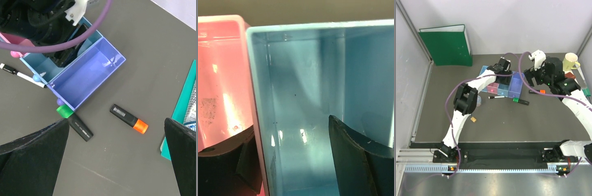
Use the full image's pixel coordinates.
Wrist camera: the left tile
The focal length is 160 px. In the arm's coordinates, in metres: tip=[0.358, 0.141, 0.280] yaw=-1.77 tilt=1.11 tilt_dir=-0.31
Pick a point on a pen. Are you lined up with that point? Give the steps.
Pen: pixel (22, 74)
Where the gripper would land if lowered vertically: (93, 130)
Error right in the picture ≈ -0.174 m
Error up in the picture ≈ 0.125 m
Picture right, in the arm's axes = (cos(yaw), sin(yaw)) = (cos(-1.77), sin(-1.77)) = (-0.198, -0.980)
Picture up, in the arm's axes = (-sin(yaw), cos(yaw)) = (0.980, -0.198)
Move = error right × picture right + error up × picture up = -0.174 × (-0.198, -0.980) + 0.125 × (0.980, -0.198) = (0.157, 0.146) m
Target = tip + move = (0.358, 0.141) + (0.157, 0.146) = (0.515, 0.287) m
Distance to move = √(0.157² + 0.146²) = 0.214 m
Lined up (within 0.02 m)? 0.214 ≥ 0.02, so no
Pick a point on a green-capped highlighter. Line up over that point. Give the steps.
Green-capped highlighter: pixel (74, 121)
Where the gripper would land if lowered vertically: (93, 130)
Error right in the picture ≈ -0.047 m
Error up in the picture ≈ 0.018 m
Picture right, in the arm's axes = (cos(yaw), sin(yaw)) = (cos(-1.77), sin(-1.77)) = (-0.198, -0.980)
Picture up, in the arm's axes = (-sin(yaw), cos(yaw)) = (0.980, -0.198)
Move = error right × picture right + error up × picture up = -0.047 × (-0.198, -0.980) + 0.018 × (0.980, -0.198) = (0.027, 0.042) m
Target = tip + move = (0.358, 0.141) + (0.027, 0.042) = (0.385, 0.183) m
Distance to move = √(0.027² + 0.042²) = 0.050 m
Lined up before moving (within 0.02 m)? 0.050 ≥ 0.02, so no
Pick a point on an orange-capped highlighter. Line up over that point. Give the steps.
Orange-capped highlighter: pixel (128, 119)
Where the gripper would land if lowered vertically: (93, 130)
Error right in the picture ≈ 0.085 m
Error up in the picture ≈ 0.027 m
Picture right, in the arm's axes = (cos(yaw), sin(yaw)) = (cos(-1.77), sin(-1.77)) = (-0.198, -0.980)
Picture up, in the arm's axes = (-sin(yaw), cos(yaw)) = (0.980, -0.198)
Move = error right × picture right + error up × picture up = 0.085 × (-0.198, -0.980) + 0.027 × (0.980, -0.198) = (0.010, -0.089) m
Target = tip + move = (0.358, 0.141) + (0.010, -0.089) = (0.368, 0.052) m
Distance to move = √(0.010² + (-0.089)²) = 0.090 m
Lined up before moving (within 0.02 m)? 0.090 ≥ 0.02, so no
